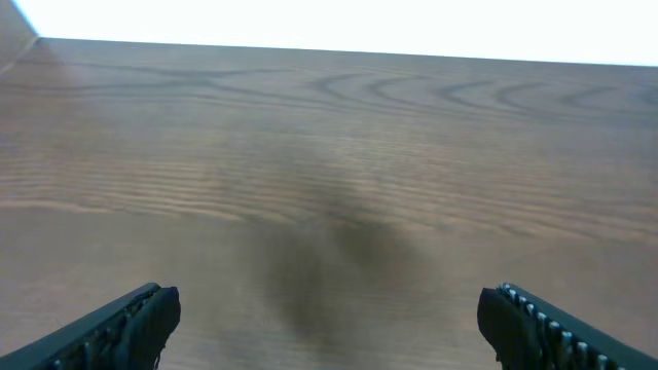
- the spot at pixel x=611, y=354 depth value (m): 0.06
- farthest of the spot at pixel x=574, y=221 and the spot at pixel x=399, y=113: spot at pixel x=399, y=113
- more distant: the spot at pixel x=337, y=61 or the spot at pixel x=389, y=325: spot at pixel x=337, y=61
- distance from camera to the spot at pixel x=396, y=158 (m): 0.45
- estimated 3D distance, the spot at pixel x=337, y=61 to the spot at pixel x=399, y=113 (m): 0.16
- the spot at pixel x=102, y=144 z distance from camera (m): 0.45
